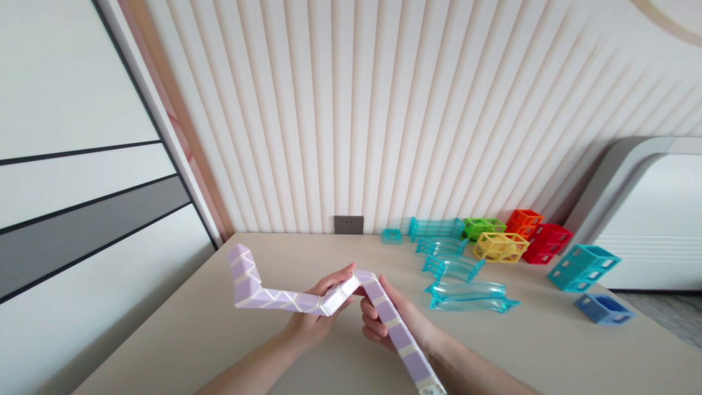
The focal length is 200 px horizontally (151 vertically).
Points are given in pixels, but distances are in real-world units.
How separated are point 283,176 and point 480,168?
0.50 metres

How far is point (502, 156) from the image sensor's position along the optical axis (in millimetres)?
472

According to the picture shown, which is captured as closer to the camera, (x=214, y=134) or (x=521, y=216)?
(x=214, y=134)

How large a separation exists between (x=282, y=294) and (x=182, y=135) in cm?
50.7

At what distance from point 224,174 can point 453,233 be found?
697 mm

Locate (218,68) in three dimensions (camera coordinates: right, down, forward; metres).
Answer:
(-0.251, -0.326, 0.367)

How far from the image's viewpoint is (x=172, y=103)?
1.366 feet

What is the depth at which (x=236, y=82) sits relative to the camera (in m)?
0.38

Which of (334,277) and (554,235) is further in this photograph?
(554,235)

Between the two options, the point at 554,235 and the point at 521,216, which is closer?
the point at 554,235

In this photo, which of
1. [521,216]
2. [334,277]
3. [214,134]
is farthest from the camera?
[521,216]

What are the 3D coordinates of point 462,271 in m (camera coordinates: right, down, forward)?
(0.251, 0.219, 0.458)

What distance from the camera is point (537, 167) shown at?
0.49 m

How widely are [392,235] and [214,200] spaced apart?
539 mm

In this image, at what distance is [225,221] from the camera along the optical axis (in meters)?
0.65

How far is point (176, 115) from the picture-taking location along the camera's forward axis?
433 millimetres

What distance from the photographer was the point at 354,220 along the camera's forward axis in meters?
0.61

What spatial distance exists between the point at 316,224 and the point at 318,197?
13.1cm

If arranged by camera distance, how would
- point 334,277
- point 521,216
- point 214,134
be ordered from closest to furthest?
point 334,277 < point 214,134 < point 521,216

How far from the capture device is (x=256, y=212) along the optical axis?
0.61 m

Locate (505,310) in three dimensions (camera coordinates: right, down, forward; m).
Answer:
(0.297, 0.286, 0.396)

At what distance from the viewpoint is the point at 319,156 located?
48.8 cm

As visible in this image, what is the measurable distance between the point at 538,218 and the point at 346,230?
21.21 inches
